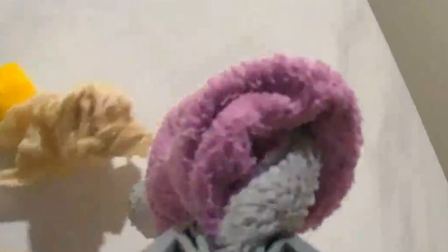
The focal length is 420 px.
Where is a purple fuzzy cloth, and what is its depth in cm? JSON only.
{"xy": [217, 139], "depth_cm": 9.6}
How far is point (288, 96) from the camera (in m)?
0.101
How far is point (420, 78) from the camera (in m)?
0.878
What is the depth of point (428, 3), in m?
0.851
